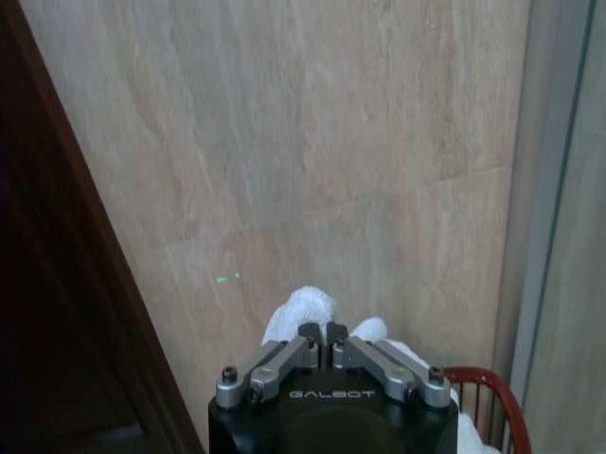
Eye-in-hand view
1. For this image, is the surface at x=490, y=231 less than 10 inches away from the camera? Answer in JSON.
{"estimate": false}
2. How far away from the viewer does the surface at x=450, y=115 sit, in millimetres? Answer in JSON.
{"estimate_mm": 359}
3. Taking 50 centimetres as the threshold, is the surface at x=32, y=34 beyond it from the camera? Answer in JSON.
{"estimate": false}
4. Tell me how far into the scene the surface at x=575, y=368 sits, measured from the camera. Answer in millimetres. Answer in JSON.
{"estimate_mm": 499}
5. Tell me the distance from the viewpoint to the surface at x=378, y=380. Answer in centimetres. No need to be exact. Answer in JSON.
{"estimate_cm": 14}
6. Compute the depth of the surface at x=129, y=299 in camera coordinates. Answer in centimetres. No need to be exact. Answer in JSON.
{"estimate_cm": 45}
